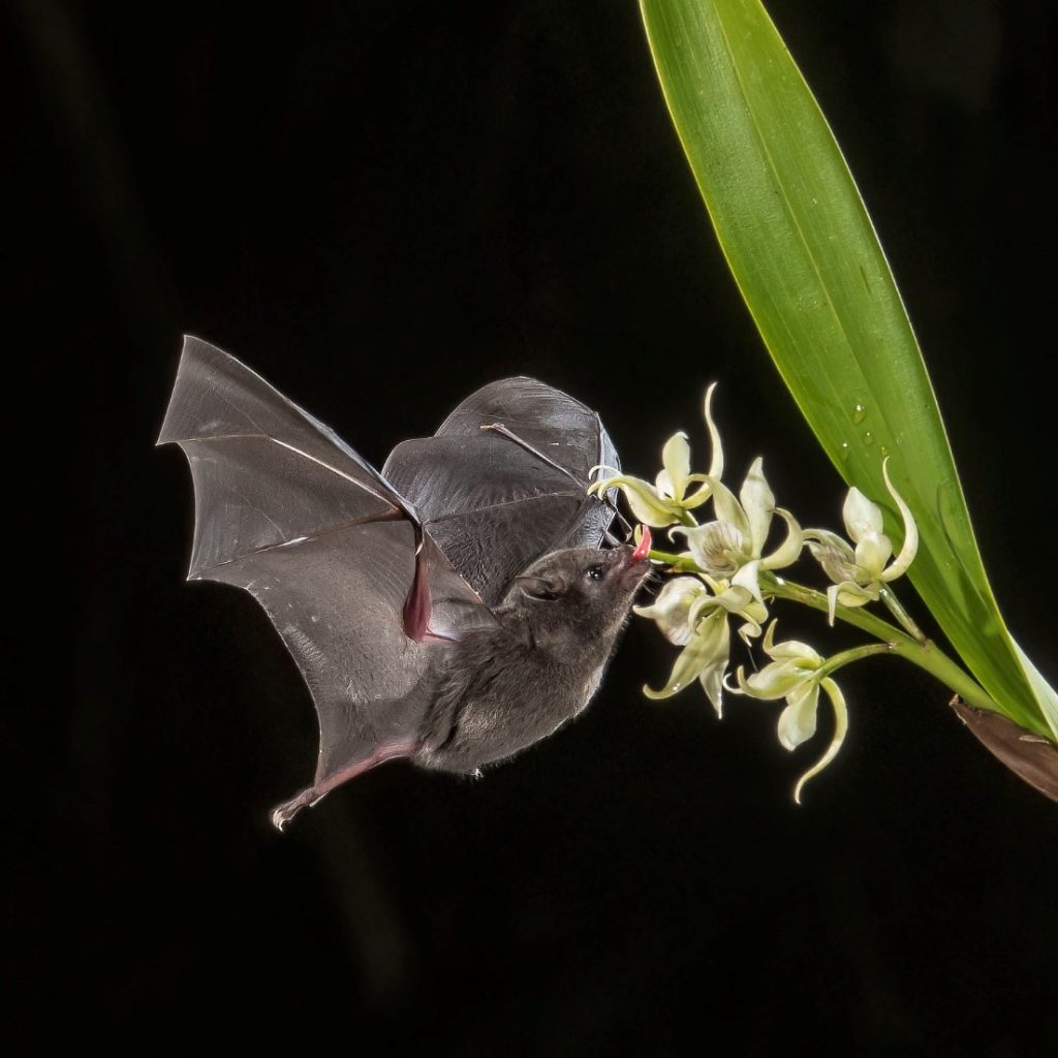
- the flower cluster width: 52mm
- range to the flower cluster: 252mm
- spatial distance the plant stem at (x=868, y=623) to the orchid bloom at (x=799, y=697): 17mm
